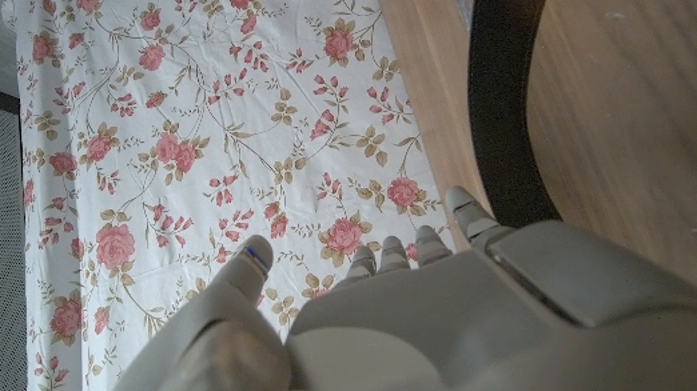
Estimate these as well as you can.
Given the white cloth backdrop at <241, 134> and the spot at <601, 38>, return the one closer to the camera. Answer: the spot at <601, 38>
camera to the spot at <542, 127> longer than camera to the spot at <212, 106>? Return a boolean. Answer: false
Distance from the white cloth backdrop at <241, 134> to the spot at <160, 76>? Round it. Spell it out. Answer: twenty-three centimetres
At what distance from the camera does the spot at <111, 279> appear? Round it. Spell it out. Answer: fifty-one centimetres
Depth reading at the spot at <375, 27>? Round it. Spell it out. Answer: fifty-six centimetres
